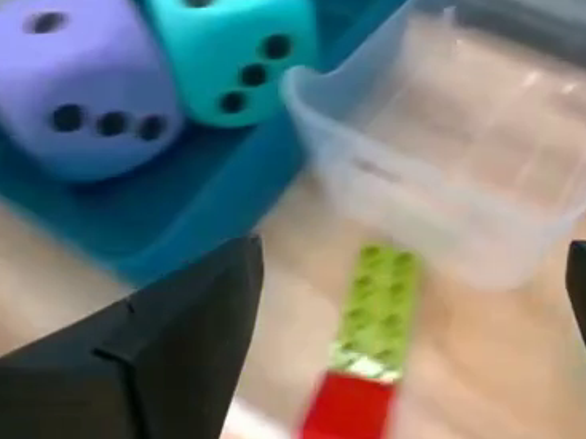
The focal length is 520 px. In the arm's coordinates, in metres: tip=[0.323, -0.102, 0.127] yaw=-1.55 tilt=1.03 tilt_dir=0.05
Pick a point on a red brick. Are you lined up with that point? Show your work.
Red brick: at (339, 415)
Where the gripper would land if lowered vertically: (405, 421)
Error right in the image ≈ -0.028 m
Error up in the image ≈ 0.001 m
Image right, in the arm's axes = (cos(yaw), sin(yaw)) = (cos(-1.55), sin(-1.55)) = (0.021, -1.000)
Image up, in the arm's axes = (-sin(yaw), cos(yaw)) = (1.000, 0.021)
Move = error right × image right + error up × image up = -0.028 × (0.021, -1.000) + 0.001 × (1.000, 0.021) = (0.000, 0.028) m
Goal = tip + move = (0.323, -0.102) + (0.000, 0.028) = (0.323, -0.074) m
Distance to move = √(0.000² + 0.028²) = 0.028 m
Lined up (within 0.02 m)? 0.028 ≥ 0.02, so no
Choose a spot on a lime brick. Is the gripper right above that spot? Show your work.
Lime brick: at (376, 310)
Where the gripper would land if lowered vertically: (405, 421)
Error right in the image ≈ -0.013 m
Error up in the image ≈ 0.047 m
Image right, in the arm's axes = (cos(yaw), sin(yaw)) = (cos(-1.55), sin(-1.55)) = (0.021, -1.000)
Image up, in the arm's axes = (-sin(yaw), cos(yaw)) = (1.000, 0.021)
Move = error right × image right + error up × image up = -0.013 × (0.021, -1.000) + 0.047 × (1.000, 0.021) = (0.047, 0.014) m
Goal = tip + move = (0.323, -0.102) + (0.047, 0.014) = (0.370, -0.088) m
Distance to move = √(0.047² + 0.014²) = 0.049 m
Lined up (within 0.02 m)? 0.049 ≥ 0.02, so no
